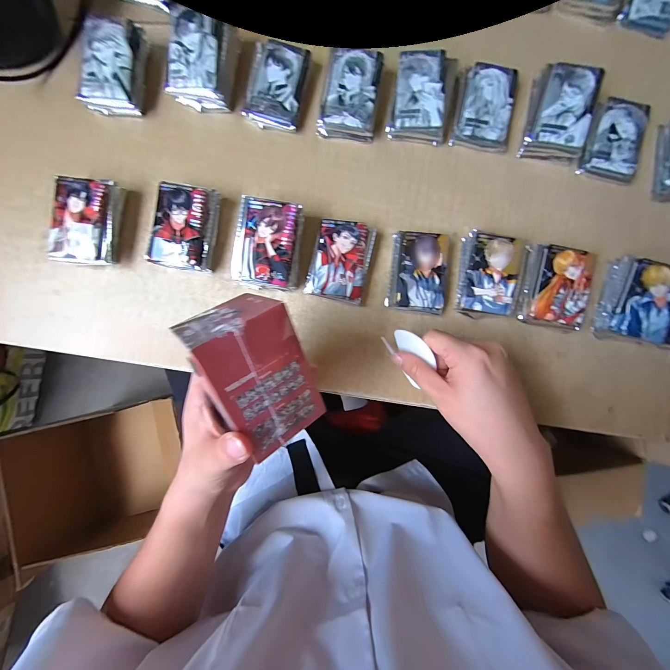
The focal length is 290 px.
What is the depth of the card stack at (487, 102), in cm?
34.5
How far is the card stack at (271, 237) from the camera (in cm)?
32.1
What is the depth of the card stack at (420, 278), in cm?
33.4
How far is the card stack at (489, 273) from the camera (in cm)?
32.9
